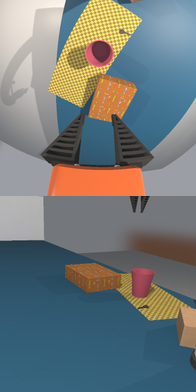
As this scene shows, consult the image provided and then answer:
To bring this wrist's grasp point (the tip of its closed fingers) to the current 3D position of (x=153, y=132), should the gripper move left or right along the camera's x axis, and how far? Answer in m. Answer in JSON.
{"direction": "right", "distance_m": 0.406}

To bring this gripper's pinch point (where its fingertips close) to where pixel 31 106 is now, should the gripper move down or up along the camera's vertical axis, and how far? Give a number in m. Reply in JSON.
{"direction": "down", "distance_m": 0.148}

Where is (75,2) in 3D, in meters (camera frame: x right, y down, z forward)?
(-0.084, -0.359, 0.262)

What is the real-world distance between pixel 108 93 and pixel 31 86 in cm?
153.4

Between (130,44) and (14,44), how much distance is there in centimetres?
166.3

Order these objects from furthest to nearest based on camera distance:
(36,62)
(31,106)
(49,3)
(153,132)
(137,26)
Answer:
(31,106) > (36,62) > (49,3) > (153,132) > (137,26)

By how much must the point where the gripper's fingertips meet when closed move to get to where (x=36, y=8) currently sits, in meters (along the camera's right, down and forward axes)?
(-0.802, -1.178, 0.636)

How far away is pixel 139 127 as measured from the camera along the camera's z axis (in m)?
0.612

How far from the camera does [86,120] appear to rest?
1.926 ft

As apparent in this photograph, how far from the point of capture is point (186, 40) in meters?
0.296

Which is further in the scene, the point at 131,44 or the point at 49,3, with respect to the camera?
the point at 49,3

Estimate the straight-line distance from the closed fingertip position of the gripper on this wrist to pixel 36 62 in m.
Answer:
1.477

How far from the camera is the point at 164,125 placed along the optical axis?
0.599 meters

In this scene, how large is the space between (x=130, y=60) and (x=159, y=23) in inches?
8.55

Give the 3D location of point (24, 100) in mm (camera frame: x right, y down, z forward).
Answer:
(-1414, 44, 1617)

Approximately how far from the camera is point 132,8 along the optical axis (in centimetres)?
26.7

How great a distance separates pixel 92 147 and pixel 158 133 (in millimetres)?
529

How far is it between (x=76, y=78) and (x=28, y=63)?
129.3 cm

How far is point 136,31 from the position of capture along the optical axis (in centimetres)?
31.8

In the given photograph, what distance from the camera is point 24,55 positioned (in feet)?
3.775

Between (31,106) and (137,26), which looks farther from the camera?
(31,106)

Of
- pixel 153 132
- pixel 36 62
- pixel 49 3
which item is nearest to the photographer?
pixel 153 132

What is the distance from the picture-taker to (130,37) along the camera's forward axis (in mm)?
335

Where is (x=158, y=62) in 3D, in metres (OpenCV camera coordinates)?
(0.262, -0.158, 0.377)

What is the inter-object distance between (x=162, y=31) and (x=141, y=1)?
149 millimetres

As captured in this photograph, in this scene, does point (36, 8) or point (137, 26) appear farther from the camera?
point (36, 8)

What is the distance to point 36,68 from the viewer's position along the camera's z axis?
127.3cm
